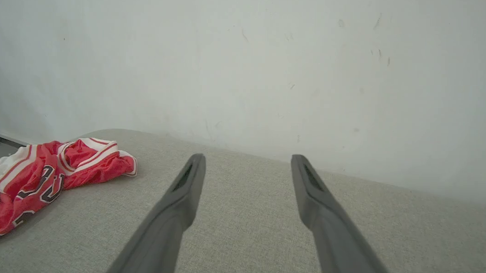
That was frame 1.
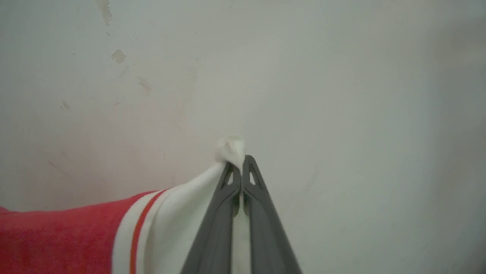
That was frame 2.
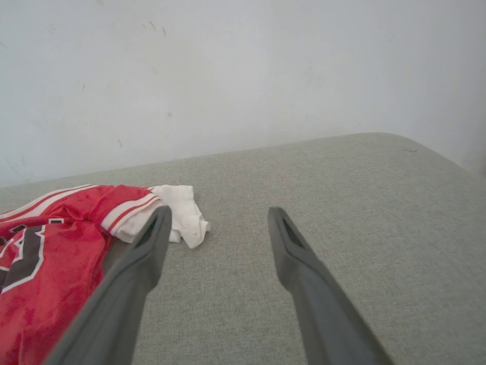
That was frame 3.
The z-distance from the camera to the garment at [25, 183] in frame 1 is 325 millimeters.
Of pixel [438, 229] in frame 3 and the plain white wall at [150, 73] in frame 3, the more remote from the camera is the plain white wall at [150, 73] in frame 3.
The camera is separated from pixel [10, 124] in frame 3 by 480 millimeters.
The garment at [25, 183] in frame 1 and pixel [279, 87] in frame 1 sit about 478 millimeters from each other.
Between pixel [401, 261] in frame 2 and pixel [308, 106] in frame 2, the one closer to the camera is pixel [308, 106] in frame 2.
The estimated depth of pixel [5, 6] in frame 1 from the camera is 791 millimeters.
